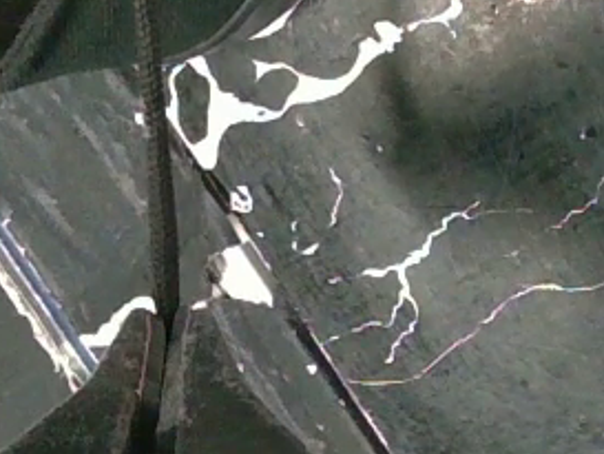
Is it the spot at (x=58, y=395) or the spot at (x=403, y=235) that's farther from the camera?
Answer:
The spot at (x=58, y=395).
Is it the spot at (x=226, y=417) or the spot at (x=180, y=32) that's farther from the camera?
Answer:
The spot at (x=180, y=32).
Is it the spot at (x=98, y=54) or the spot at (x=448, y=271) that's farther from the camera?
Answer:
The spot at (x=448, y=271).
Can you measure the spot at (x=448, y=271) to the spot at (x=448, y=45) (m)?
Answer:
0.049 metres.
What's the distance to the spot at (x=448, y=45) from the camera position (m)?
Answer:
0.192 metres.
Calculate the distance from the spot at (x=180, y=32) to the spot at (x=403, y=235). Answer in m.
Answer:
0.072 metres.
